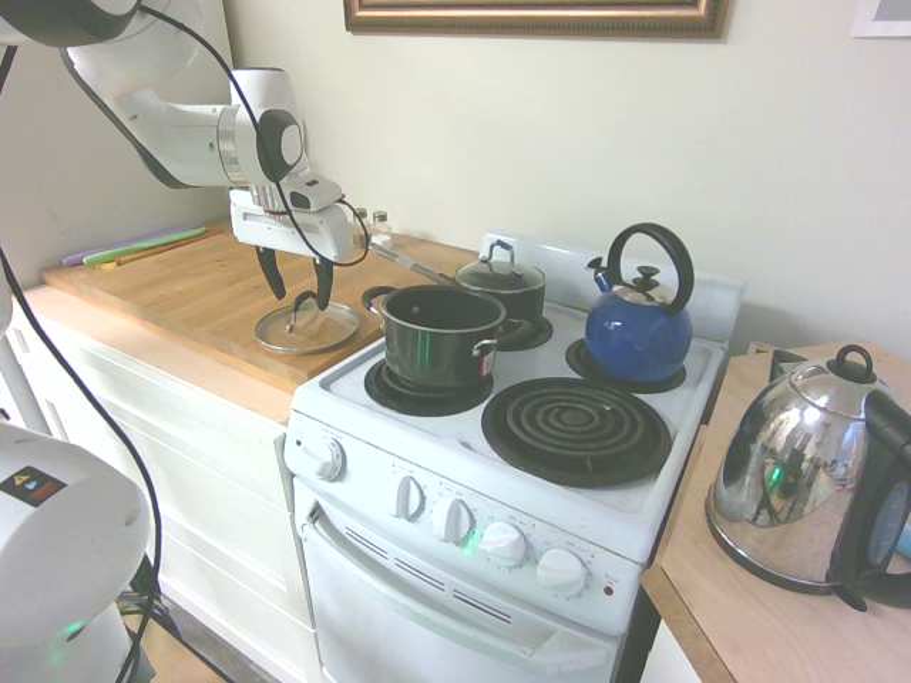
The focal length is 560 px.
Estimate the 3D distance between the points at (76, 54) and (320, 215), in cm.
33.1
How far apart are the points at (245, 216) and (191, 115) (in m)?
0.210
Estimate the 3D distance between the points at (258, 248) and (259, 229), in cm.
4.1
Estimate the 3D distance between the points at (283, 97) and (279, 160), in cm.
10.4
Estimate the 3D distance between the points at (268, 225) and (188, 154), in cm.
18.9
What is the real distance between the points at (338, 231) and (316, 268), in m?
0.080
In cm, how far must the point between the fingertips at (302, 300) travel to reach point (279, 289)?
4.3
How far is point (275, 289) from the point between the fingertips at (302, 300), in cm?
4.7
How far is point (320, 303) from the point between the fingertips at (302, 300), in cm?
5.0
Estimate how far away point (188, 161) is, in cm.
66.2
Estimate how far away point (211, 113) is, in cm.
65.9
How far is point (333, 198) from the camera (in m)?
0.789
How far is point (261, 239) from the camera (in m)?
0.859
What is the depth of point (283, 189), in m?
0.767
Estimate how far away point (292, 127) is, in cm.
69.8
